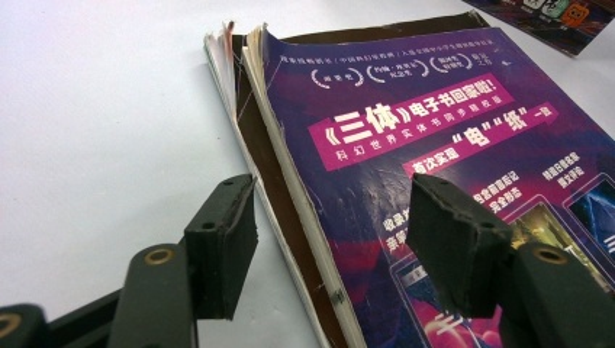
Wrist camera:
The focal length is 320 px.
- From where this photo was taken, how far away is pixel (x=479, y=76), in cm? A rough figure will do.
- approx. 19 centimetres
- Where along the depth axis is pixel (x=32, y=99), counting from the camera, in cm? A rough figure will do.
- approx. 15 centimetres
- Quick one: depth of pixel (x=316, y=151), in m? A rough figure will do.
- approx. 0.14 metres
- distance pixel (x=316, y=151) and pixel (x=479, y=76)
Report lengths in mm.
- approx. 120 millimetres
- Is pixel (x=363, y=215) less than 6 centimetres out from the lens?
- nope
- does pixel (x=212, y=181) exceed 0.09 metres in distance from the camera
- yep
